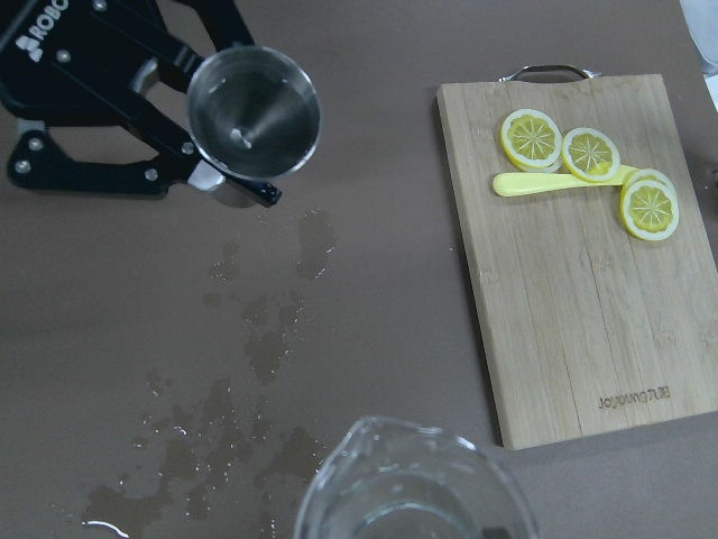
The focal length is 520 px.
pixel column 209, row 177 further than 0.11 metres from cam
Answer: Yes
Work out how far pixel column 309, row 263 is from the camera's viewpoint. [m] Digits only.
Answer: 0.443
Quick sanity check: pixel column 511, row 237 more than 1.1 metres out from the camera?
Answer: No
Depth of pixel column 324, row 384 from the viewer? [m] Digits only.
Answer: 0.423
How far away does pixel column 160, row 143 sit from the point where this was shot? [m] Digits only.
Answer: 0.221
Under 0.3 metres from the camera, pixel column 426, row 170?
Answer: No
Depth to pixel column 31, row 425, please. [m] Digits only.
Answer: 0.382
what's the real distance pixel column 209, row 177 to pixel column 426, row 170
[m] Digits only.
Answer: 0.289
